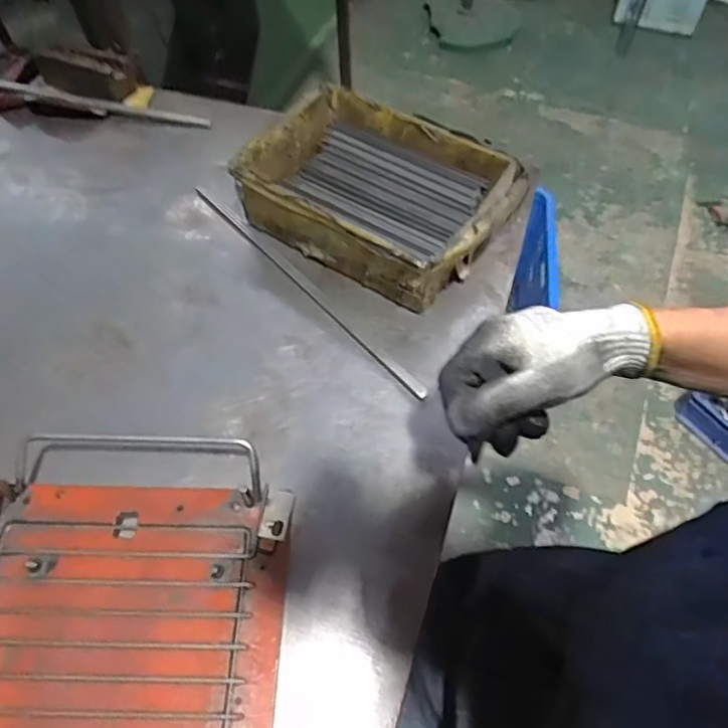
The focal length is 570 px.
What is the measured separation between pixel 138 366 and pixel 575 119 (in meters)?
1.744

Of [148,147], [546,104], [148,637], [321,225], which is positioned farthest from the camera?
[546,104]

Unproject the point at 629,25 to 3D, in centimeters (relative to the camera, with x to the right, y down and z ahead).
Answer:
(100.8, -128.2, 217.4)

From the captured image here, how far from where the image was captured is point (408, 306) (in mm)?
554

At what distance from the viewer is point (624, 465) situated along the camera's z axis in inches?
47.31

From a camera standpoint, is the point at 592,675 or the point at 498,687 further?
the point at 498,687

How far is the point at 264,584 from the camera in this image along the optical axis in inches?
16.33

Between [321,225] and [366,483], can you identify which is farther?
[321,225]

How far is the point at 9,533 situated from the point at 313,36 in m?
2.031

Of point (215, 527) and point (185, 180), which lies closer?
point (215, 527)

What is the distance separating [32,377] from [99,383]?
5.6cm

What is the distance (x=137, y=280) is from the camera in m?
0.577

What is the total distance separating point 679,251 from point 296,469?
4.676 ft

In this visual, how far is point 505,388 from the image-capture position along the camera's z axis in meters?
0.343

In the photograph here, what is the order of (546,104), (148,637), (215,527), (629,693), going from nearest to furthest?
1. (629,693)
2. (148,637)
3. (215,527)
4. (546,104)

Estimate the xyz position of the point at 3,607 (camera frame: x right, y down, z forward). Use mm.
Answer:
(-250, 169, 398)

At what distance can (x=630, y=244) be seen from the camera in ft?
5.016

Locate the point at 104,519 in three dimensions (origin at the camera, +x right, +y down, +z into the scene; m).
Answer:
(-0.197, 0.118, 0.435)

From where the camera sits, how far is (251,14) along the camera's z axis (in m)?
1.896

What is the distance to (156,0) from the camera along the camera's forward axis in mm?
1771

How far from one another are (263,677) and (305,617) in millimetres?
45

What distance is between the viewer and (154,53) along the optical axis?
1.944 meters

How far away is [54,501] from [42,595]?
0.228 feet
